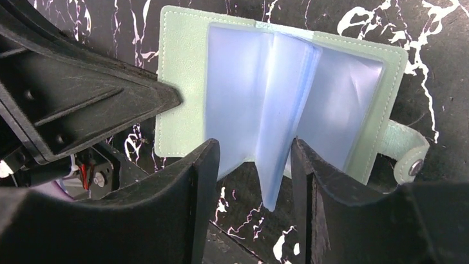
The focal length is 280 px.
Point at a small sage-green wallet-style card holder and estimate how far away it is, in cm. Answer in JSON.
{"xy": [276, 82], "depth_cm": 16.6}
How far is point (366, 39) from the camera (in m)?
0.166
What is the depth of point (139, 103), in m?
0.177
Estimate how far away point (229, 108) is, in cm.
18.2
